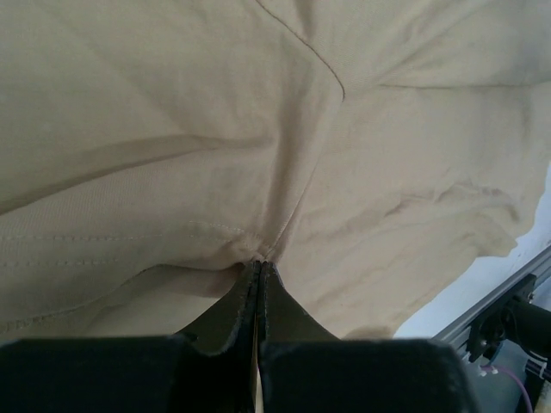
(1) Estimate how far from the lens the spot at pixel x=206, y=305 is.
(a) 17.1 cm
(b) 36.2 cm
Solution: a
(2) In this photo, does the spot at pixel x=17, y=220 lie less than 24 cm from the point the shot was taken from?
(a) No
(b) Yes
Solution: b
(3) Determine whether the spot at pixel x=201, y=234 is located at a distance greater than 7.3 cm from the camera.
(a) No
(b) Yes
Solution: b
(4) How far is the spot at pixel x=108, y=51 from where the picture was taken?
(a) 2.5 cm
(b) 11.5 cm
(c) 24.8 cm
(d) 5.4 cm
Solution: b
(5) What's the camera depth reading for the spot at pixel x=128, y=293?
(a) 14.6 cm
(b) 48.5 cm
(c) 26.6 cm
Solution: a
